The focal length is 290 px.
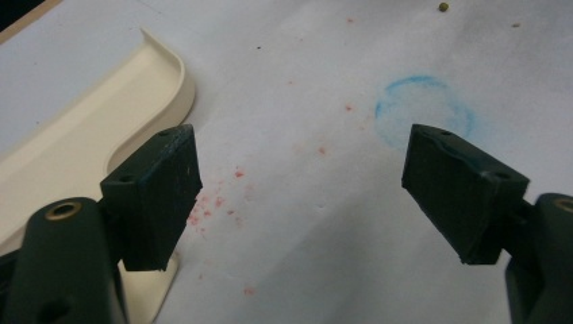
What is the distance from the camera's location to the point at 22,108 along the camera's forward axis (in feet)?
0.795

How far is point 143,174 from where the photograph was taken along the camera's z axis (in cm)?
7.4

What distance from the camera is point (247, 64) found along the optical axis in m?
0.198

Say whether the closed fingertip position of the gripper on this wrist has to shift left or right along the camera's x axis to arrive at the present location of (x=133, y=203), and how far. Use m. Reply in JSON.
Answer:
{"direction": "left", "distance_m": 0.043}

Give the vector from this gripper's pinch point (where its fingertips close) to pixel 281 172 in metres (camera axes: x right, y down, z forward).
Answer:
(-0.007, 0.010, 0.045)

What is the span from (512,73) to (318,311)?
0.148 meters

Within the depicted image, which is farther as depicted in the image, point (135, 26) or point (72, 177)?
point (135, 26)

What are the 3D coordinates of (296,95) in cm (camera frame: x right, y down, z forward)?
(0.6, -4.0, 17.4)

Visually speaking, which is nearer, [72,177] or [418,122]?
[418,122]

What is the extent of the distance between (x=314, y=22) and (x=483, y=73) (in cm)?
10.9

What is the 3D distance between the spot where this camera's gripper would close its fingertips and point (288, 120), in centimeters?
6.2

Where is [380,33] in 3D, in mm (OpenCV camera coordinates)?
(58, -80, 181)

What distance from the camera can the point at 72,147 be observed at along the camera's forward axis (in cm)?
20.1

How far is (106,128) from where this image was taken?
0.201 metres

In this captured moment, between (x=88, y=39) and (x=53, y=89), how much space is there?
6.0 cm

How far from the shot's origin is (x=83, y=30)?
28.2 centimetres

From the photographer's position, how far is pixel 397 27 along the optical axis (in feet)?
0.588

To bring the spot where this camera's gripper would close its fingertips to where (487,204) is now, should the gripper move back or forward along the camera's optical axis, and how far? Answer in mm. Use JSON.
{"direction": "back", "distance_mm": 38}

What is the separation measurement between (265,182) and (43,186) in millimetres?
152

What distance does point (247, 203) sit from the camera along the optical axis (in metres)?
0.149

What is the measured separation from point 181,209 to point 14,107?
0.837ft

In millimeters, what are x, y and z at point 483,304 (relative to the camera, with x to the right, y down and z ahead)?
(72, 52, 106)

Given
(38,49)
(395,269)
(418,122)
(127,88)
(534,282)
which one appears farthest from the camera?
(38,49)

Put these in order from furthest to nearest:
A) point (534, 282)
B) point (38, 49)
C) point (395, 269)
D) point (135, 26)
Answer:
point (38, 49) → point (135, 26) → point (395, 269) → point (534, 282)

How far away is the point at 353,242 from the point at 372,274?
0.049 feet

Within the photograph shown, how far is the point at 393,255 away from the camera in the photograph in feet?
0.396

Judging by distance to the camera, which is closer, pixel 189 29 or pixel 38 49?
pixel 189 29
